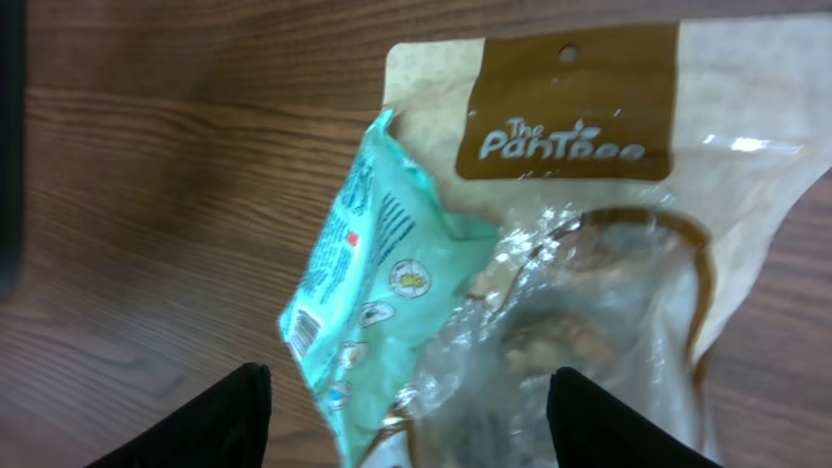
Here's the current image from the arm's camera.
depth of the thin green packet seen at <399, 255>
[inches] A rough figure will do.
In this image, the depth of the thin green packet seen at <399, 255> is roughly 5 in.

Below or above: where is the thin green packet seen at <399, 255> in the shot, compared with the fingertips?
The thin green packet seen at <399, 255> appears above the fingertips in the shot.

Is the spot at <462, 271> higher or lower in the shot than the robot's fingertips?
The spot at <462, 271> is higher in the shot.

